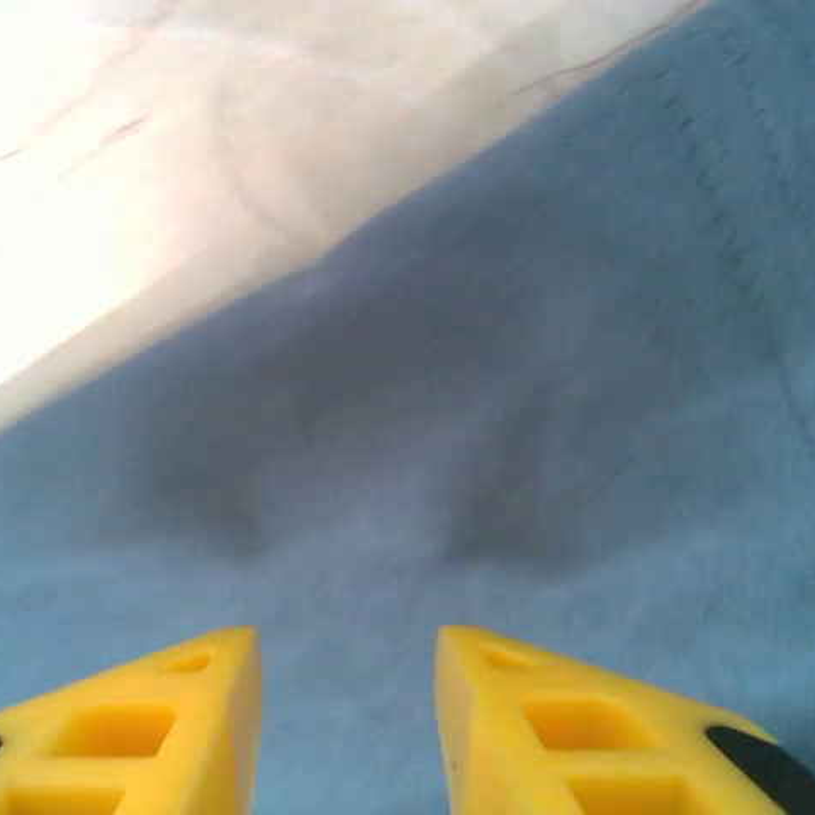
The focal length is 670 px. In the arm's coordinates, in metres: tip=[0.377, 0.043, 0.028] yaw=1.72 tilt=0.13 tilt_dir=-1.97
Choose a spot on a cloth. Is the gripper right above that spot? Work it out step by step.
Cloth: at (564, 374)
Going straight down, the gripper lands at: (354, 595)
Error right in the picture: about 0.027 m
Error up in the picture: about 0.038 m
Picture right, in the arm's axes = (cos(yaw), sin(yaw)) = (cos(1.72), sin(1.72)) = (-0.149, 0.989)
Picture up, in the arm's axes = (-sin(yaw), cos(yaw)) = (-0.989, -0.149)
Move = error right * picture right + error up * picture up = 0.027 * (-0.149, 0.989) + 0.038 * (-0.989, -0.149) = (-0.042, 0.021) m
Goal = tip + move = (0.377, 0.043) + (-0.042, 0.021) = (0.335, 0.064) m
Distance to move = sqrt((-0.042)^2 + 0.021^2) = 0.047 m
Lined up (within 0.02 m)? 0.047 >= 0.02, so no
